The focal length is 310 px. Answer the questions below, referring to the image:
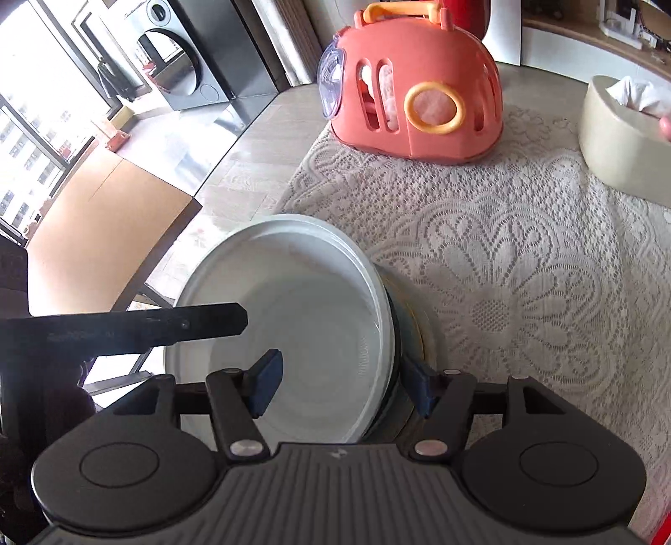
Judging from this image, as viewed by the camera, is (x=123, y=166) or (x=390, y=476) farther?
(x=123, y=166)

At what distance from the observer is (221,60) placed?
118.7 cm

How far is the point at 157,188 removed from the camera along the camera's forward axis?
28.8cm

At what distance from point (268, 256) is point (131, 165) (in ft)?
1.143

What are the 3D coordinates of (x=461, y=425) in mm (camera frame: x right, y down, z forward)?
(28, 33, 63)

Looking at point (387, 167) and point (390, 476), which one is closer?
point (390, 476)

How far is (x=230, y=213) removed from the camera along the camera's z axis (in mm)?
1029

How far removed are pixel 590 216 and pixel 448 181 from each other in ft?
0.567

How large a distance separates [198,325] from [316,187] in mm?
264

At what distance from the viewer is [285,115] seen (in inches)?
47.75

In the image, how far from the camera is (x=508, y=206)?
0.946 ft

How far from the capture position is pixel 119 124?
186.1cm

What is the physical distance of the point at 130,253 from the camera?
0.252m

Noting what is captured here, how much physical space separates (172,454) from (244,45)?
1.558 m

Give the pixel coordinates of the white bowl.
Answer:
[302,319]

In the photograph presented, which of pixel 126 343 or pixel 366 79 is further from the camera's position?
pixel 366 79

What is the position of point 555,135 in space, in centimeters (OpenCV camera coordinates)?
(29.0, -19.9, 31.1)

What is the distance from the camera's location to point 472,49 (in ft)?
0.729
